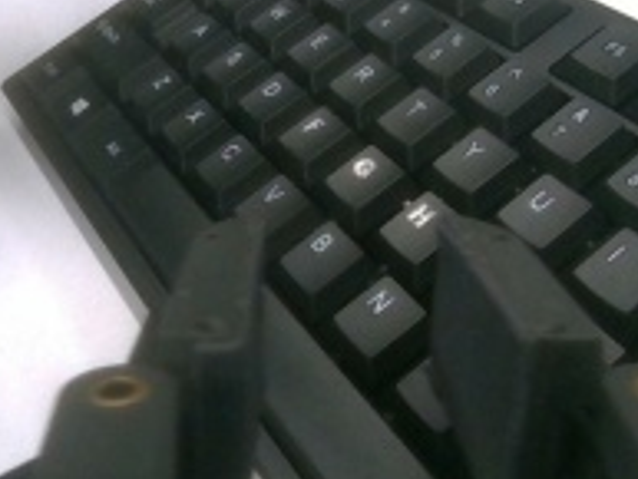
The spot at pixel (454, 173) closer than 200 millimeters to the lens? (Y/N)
Y

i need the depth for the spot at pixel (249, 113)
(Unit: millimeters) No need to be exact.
about 178 millimeters

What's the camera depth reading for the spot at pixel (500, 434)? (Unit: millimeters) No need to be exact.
about 79 millimeters

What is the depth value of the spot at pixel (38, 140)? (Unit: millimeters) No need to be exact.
about 203 millimeters

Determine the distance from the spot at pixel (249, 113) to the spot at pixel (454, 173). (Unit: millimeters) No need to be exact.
about 55 millimeters

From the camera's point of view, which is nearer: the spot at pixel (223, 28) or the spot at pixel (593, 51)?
the spot at pixel (593, 51)

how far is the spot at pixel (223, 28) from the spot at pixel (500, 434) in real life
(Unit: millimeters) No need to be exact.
about 155 millimeters

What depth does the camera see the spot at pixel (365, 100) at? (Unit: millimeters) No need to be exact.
about 170 millimeters

